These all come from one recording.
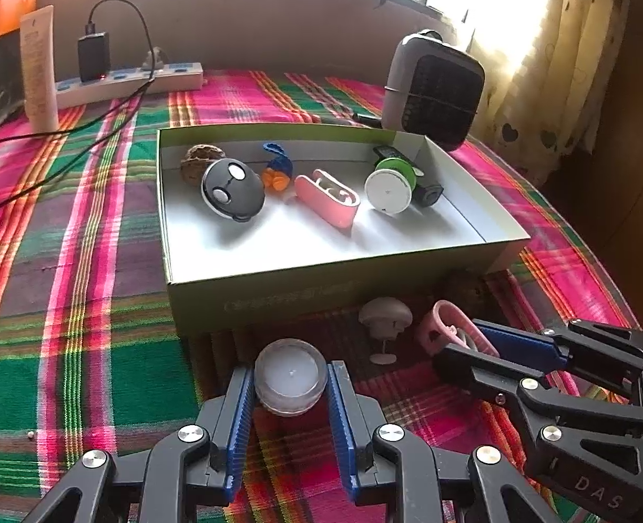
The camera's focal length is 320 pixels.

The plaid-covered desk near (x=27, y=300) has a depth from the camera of 117 mm.
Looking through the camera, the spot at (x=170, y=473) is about 56 mm away.
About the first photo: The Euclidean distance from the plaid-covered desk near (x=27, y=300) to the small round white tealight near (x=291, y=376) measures 146 mm.
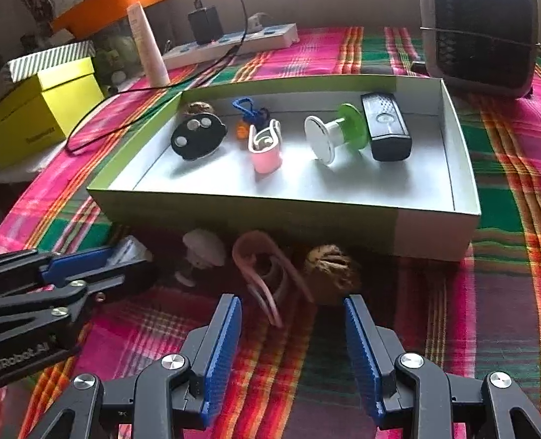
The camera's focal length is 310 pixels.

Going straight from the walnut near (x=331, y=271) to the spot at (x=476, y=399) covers 75 mm.
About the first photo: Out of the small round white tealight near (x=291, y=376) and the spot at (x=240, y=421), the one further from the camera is the small round white tealight near (x=291, y=376).
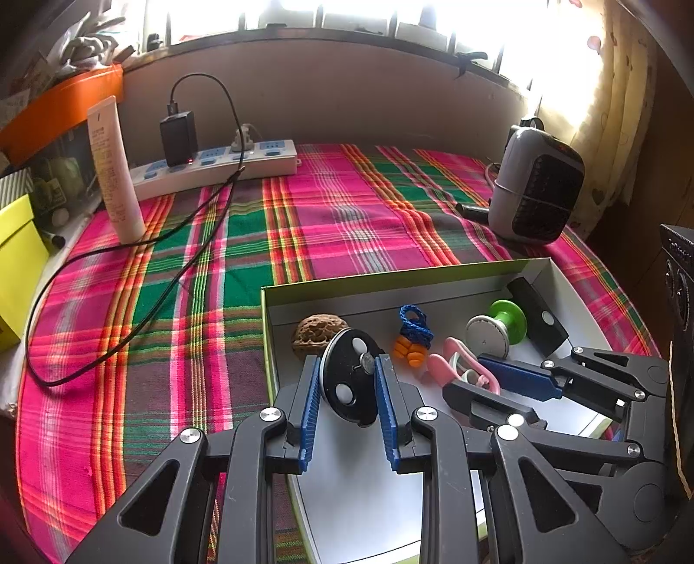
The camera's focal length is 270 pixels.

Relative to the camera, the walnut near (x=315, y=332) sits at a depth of 137 mm.
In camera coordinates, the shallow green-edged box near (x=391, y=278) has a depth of 155 mm.
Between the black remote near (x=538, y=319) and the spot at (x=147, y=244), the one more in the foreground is the black remote near (x=538, y=319).
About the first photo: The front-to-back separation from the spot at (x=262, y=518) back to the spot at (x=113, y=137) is 154 mm.
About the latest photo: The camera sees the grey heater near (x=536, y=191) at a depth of 206 mm.
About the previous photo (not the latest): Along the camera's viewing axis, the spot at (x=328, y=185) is 189 mm out.
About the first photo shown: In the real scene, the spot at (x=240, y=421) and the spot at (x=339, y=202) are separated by 147 mm, point to point.
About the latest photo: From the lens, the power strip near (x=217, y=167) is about 263 mm away.
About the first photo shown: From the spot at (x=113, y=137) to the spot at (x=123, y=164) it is 67 mm.
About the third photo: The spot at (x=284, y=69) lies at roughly 333 mm from the camera.
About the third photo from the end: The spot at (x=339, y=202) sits 198 mm from the camera.
